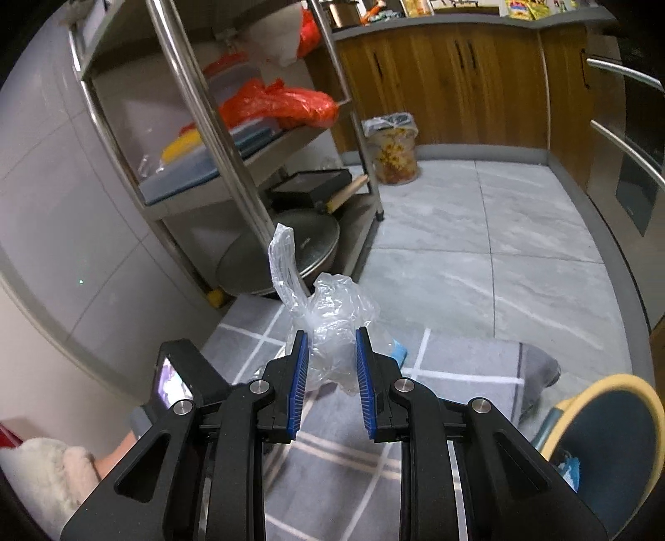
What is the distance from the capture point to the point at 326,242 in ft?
1.788

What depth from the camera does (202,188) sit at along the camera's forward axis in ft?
1.113

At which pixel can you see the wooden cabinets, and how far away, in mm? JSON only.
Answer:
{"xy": [457, 83], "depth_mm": 823}

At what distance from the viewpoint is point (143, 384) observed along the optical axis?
502mm

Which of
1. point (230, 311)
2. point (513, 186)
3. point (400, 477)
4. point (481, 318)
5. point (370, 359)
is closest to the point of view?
point (370, 359)

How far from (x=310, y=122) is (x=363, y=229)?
37.6cm

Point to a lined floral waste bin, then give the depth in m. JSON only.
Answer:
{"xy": [393, 148], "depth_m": 0.962}

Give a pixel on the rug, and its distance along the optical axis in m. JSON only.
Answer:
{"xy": [333, 458], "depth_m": 0.239}

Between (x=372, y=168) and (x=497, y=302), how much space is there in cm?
56.7

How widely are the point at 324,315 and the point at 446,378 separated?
215 millimetres

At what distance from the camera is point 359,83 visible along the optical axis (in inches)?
39.57

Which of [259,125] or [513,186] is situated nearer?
[259,125]

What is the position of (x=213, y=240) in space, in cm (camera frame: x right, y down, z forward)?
(-36.6, -10.7, 72.0)

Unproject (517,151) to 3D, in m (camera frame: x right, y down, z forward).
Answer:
(0.930, -0.624, 0.928)

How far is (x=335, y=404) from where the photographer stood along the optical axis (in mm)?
290

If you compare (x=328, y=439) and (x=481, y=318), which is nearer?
(x=328, y=439)

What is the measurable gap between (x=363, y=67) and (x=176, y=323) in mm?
1321

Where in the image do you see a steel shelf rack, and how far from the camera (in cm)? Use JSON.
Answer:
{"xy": [233, 158], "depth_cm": 30.0}

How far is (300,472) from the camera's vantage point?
23.4cm

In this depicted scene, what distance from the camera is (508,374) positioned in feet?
0.772

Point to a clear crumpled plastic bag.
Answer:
(328, 316)

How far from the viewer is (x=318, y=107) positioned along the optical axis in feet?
1.424
